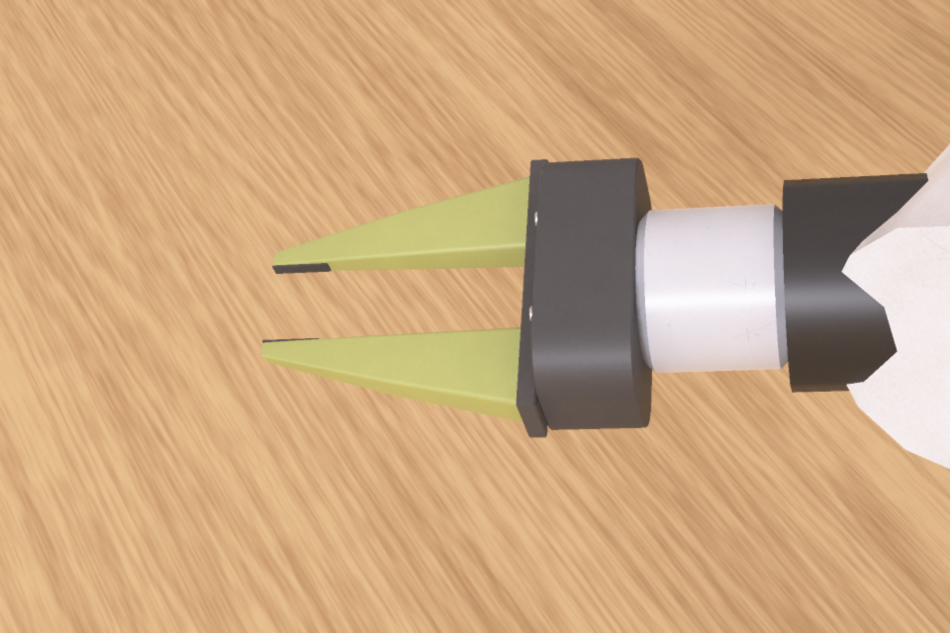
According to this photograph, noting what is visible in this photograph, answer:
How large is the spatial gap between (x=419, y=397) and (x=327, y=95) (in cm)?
44.6

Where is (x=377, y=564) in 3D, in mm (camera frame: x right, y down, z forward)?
(-38, 98, 723)

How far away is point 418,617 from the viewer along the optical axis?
27.62 inches

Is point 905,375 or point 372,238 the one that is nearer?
point 905,375

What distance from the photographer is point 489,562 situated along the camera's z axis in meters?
0.725

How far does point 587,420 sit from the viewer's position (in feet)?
1.863

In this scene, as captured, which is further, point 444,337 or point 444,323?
point 444,323

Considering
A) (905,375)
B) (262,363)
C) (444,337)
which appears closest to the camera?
(905,375)

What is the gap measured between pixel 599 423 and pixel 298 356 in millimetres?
99

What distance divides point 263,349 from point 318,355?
19mm

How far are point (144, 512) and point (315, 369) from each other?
187 millimetres

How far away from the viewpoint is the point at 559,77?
101.6 cm

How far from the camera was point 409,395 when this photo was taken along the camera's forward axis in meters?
0.579

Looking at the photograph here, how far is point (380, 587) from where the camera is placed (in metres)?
0.713

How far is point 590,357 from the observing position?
545mm

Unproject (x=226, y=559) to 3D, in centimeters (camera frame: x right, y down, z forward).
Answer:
(-9.8, 9.6, 72.3)

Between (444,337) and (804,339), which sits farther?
(444,337)

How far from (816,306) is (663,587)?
0.213 metres

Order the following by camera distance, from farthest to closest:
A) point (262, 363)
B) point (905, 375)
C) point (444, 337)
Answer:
point (262, 363) > point (444, 337) > point (905, 375)

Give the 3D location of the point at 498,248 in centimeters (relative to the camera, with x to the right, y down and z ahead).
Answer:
(0.7, -2.2, 58.9)

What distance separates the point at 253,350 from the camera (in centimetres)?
82.4

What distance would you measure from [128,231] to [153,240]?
0.59 inches

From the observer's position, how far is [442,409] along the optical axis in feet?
2.611
